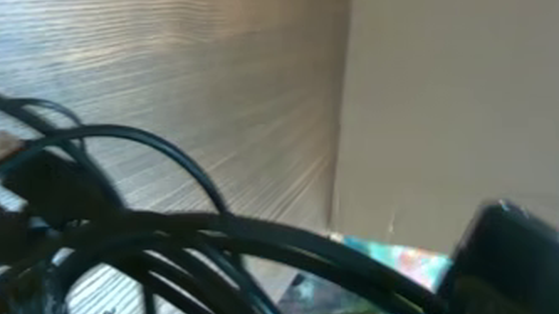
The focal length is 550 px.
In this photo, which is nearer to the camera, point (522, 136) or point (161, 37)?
point (161, 37)

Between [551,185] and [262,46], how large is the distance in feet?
1.743

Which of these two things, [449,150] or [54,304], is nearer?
[54,304]

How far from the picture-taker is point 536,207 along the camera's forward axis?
0.853m

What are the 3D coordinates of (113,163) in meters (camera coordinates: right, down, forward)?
(-0.112, 0.004, 0.363)

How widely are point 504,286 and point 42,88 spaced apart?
0.243 m

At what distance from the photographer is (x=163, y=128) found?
0.413 m

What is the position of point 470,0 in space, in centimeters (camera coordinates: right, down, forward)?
(28.2, -23.1, 79.4)

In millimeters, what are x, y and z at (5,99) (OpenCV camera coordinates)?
(-139, -29, 269)

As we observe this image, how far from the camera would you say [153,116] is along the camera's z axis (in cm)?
39.8

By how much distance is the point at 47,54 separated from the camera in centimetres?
28.8

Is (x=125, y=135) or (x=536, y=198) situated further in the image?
(x=536, y=198)

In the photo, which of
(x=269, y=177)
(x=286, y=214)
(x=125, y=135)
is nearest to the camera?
(x=125, y=135)

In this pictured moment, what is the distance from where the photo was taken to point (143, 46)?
36.9 centimetres

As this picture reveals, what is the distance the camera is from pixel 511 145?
2.748ft

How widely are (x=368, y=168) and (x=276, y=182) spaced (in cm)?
29.4

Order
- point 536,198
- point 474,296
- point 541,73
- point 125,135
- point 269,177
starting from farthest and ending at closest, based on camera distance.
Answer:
point 536,198
point 541,73
point 269,177
point 125,135
point 474,296

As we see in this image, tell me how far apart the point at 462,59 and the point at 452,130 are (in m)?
0.111

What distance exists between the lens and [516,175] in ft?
2.783

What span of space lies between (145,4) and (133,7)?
0.013 meters

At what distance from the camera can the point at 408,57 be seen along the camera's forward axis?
850mm

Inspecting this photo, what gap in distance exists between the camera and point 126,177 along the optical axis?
382mm

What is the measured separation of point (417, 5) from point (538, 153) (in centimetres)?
28.6
